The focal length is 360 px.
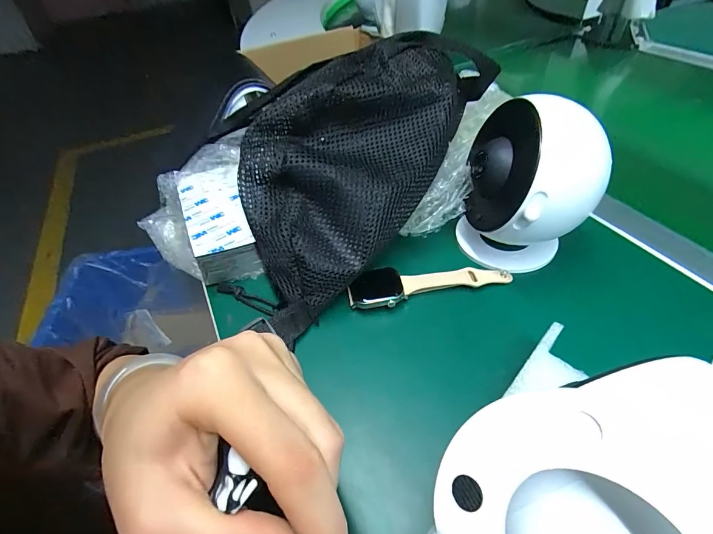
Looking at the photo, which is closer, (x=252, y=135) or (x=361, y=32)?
(x=252, y=135)

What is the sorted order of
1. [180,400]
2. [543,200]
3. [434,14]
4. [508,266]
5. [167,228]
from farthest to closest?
[434,14]
[167,228]
[508,266]
[543,200]
[180,400]

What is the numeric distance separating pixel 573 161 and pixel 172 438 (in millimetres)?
270

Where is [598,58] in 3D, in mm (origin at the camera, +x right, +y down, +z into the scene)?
(488, -421, 735)

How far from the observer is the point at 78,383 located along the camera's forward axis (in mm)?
253

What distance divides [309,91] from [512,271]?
0.215m

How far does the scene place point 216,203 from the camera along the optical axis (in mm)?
335

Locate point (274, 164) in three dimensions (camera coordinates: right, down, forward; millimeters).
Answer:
(-56, -71, 251)

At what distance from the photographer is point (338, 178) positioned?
0.831ft

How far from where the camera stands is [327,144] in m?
0.282

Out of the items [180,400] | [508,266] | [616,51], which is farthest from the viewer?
[616,51]

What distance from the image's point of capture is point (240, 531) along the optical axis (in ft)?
0.340

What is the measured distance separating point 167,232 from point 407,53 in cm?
26.6

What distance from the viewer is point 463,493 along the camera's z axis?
11.2cm

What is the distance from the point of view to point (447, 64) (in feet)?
1.017

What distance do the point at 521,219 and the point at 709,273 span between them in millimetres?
197

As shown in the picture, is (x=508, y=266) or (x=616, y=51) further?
(x=616, y=51)

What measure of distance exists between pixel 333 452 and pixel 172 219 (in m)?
0.304

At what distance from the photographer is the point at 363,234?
26.6cm

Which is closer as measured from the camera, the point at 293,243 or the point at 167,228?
the point at 293,243

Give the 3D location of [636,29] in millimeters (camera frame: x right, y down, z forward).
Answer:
(505, -429, 658)

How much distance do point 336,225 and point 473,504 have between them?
0.194 meters

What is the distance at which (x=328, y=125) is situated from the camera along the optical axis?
278 millimetres
